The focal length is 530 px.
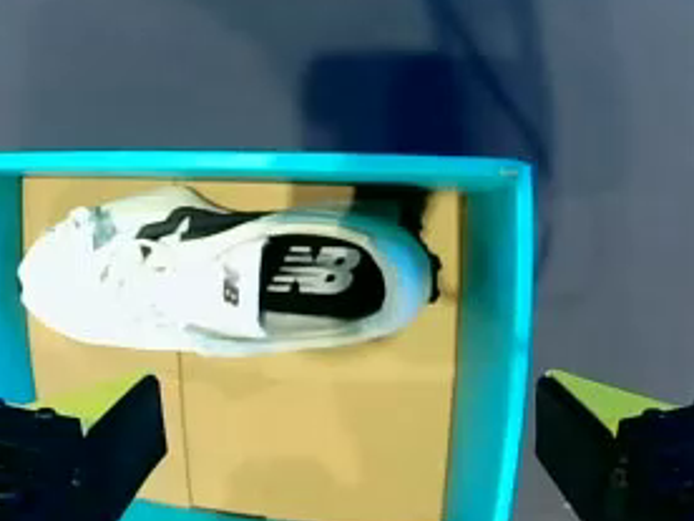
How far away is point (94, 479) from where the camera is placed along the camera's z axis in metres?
0.082

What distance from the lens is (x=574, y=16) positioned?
35.8 centimetres

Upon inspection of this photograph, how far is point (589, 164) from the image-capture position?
37.3 centimetres

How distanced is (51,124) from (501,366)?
1.255ft

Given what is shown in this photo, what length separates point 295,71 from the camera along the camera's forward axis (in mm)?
371

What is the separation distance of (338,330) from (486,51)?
0.761 feet

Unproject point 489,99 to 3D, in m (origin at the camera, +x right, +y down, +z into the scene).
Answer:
(0.105, -0.117, 0.369)

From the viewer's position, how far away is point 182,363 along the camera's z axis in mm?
399

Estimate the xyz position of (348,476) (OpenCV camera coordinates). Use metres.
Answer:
(0.001, 0.175, 0.404)

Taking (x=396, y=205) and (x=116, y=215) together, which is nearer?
(x=116, y=215)

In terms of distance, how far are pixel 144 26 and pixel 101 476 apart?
38.0 centimetres

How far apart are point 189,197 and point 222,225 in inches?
2.80

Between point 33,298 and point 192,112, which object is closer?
point 33,298

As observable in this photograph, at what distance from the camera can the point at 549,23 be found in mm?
360

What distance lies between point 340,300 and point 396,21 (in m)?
0.207

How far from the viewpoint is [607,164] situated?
37.2cm

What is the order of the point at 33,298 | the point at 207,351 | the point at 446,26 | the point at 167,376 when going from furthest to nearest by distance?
the point at 167,376 > the point at 446,26 > the point at 33,298 > the point at 207,351

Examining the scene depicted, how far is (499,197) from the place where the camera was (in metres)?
0.279

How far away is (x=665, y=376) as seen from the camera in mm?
394

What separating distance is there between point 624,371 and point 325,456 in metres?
0.251

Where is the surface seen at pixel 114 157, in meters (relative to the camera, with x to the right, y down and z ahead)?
(-0.116, -0.048, 0.243)

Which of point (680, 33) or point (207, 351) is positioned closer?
point (207, 351)

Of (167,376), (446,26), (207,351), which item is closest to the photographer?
(207,351)
